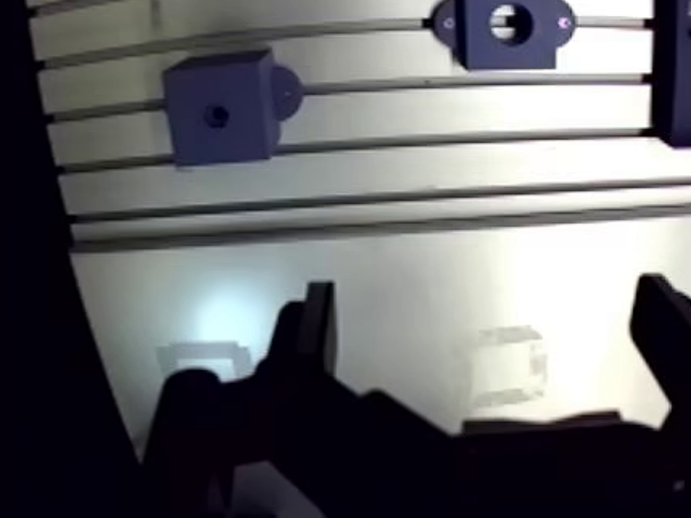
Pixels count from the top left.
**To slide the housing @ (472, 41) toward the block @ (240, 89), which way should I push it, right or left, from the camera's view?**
Left

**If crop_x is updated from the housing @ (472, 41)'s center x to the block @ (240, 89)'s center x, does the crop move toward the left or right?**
Left

